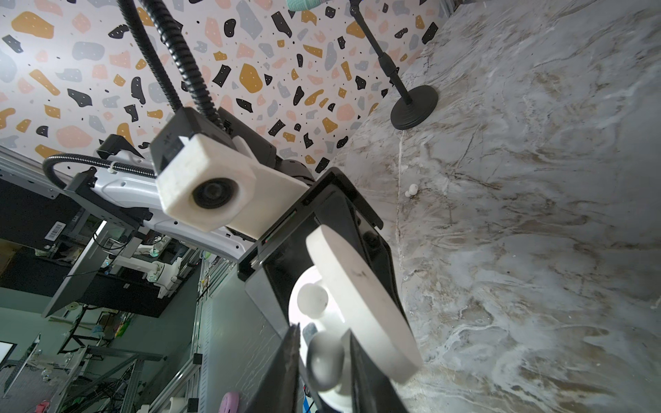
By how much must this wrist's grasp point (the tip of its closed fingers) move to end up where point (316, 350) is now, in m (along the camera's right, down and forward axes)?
(-0.002, 0.001, -0.007)

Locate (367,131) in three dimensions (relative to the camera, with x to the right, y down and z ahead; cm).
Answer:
(11.9, -19.7, 66.9)

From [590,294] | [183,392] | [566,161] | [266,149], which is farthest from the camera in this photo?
[183,392]

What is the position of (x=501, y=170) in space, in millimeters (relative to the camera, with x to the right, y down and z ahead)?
(276, -51, 364)

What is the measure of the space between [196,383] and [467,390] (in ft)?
2.390

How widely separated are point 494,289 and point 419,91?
0.446 metres

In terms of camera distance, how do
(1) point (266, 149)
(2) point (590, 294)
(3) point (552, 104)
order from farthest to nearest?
1. (3) point (552, 104)
2. (2) point (590, 294)
3. (1) point (266, 149)

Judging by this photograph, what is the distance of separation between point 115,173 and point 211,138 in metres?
0.284

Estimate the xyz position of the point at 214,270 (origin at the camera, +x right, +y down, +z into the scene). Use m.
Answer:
(-0.469, 0.260, 0.973)

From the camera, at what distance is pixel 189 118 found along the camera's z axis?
10.7 cm

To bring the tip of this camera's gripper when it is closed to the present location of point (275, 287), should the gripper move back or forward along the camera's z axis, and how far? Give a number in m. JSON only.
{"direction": "forward", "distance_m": 0.043}

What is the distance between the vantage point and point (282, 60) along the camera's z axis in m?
0.628

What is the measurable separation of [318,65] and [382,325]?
0.715m

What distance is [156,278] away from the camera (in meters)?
1.175

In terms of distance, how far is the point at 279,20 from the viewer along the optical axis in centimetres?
58.6

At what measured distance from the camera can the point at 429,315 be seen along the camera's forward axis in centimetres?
34.1

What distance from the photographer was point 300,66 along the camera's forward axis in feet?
2.127

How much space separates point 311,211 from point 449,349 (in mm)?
293

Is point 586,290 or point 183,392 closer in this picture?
point 586,290

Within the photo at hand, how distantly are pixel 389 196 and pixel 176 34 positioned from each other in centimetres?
43.6

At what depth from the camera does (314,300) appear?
11.4 centimetres

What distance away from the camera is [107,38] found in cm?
50.4

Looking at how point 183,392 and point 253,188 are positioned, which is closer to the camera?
point 253,188

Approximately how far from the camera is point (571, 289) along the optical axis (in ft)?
0.841

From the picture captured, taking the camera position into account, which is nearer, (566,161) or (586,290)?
(586,290)

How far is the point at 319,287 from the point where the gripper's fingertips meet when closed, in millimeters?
24

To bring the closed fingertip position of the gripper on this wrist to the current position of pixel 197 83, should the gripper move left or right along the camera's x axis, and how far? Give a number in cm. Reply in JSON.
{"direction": "left", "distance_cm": 7.2}
